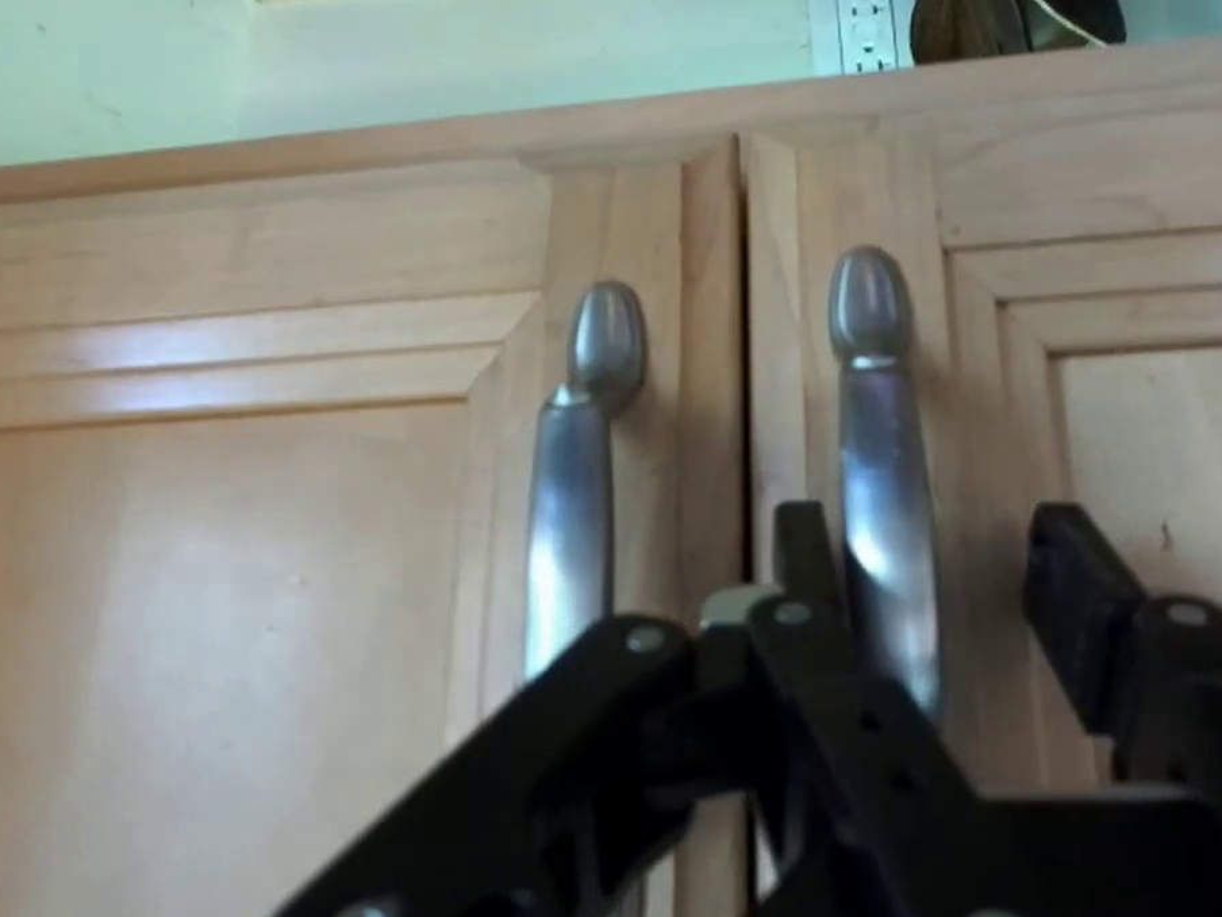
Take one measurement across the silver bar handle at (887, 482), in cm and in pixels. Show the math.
Actual size: about 1.4 cm
Opposite edges: (842, 486), (927, 480)
Apparent size = sqrt((927 - 842)^2 + (486 - 480)^2) = 85 px
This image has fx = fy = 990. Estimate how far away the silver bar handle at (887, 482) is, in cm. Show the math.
Depth = focal length * actual size / apparent size = 990 * 1.4 / 85 = 16.3 cm
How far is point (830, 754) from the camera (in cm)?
9.2
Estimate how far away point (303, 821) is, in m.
0.189
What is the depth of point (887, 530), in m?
0.156
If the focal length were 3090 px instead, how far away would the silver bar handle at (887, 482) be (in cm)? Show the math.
Depth = focal length * actual size / apparent size = 3090 * 1.4 / 85 = 50.9 cm
